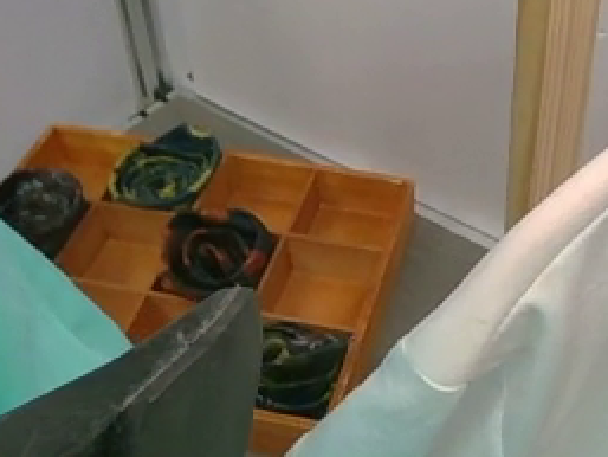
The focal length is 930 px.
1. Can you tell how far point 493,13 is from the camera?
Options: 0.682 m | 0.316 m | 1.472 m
0.682 m
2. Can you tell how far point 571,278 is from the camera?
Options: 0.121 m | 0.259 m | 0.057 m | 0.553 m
0.259 m
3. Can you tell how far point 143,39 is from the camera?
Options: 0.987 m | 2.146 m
0.987 m
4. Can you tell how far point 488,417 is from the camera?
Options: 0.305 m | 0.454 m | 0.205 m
0.305 m
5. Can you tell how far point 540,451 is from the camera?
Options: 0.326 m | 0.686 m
0.326 m
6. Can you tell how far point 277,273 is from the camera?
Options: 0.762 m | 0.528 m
0.762 m
